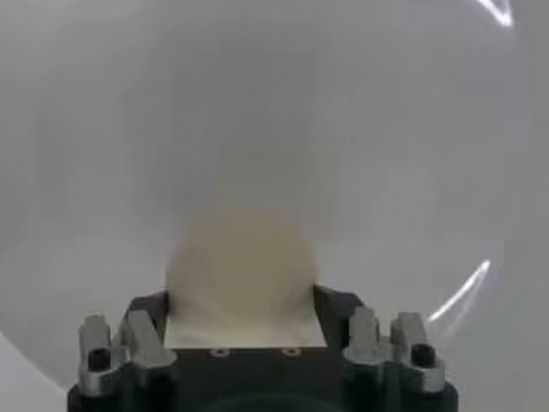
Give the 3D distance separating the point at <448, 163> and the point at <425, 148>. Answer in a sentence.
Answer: The distance is about 1.6 cm.
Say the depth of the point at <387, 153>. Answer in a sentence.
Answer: Its depth is about 28.7 cm.
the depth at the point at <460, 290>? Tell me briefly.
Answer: Roughly 30.9 cm.
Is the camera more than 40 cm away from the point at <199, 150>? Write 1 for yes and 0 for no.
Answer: 0
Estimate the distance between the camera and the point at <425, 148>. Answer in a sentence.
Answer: The camera is 29.1 cm from the point at <425, 148>.
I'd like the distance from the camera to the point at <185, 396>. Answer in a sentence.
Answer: It's about 14.4 cm away.
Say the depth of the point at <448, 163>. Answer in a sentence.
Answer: Its depth is about 29.4 cm.
